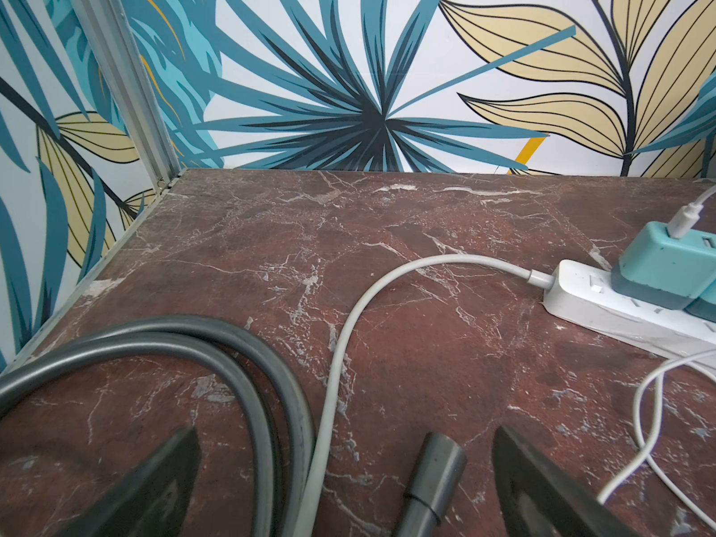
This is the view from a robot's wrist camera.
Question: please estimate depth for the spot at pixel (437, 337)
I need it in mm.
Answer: Roughly 230 millimetres.

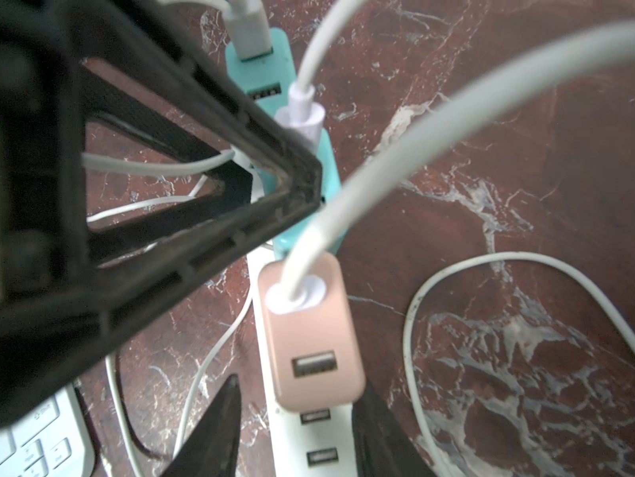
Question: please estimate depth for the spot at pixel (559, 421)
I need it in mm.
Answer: Roughly 129 millimetres.

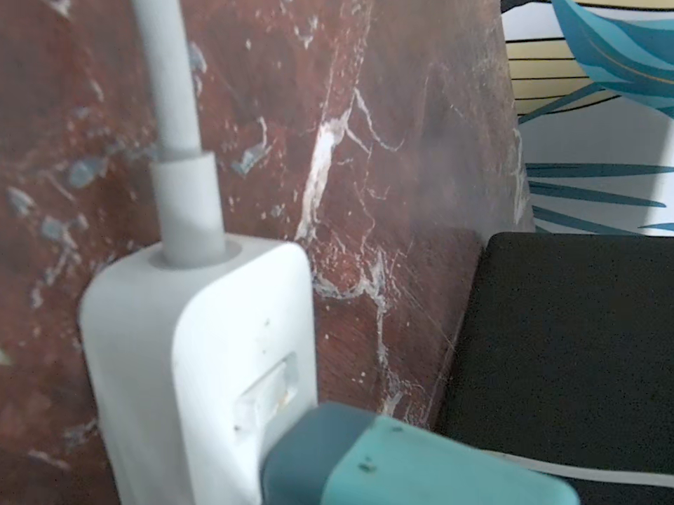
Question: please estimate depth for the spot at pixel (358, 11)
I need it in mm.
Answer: Roughly 157 millimetres.

